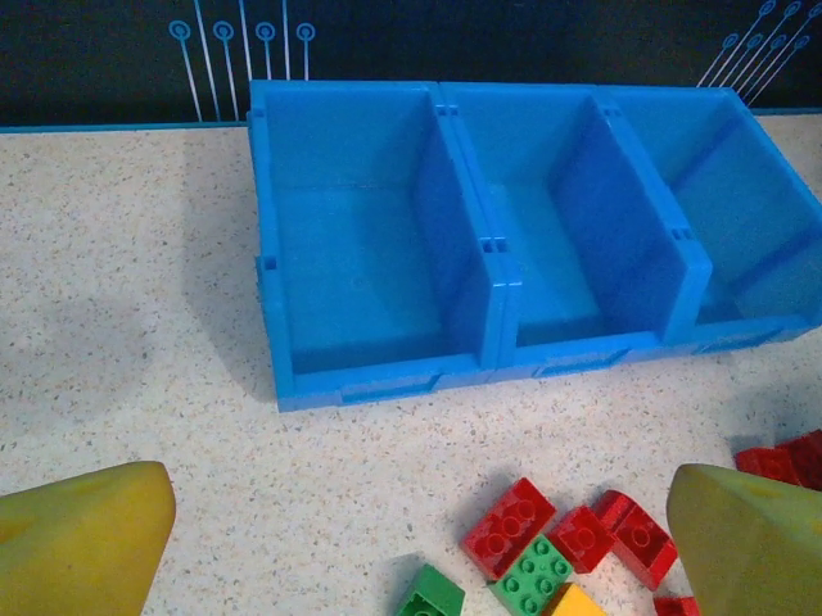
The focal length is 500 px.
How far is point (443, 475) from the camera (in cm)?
36.7
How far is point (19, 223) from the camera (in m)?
0.412
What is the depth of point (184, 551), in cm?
31.6
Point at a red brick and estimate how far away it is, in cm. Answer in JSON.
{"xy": [511, 526], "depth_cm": 33.9}
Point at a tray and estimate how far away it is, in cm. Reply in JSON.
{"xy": [495, 276], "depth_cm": 32.6}
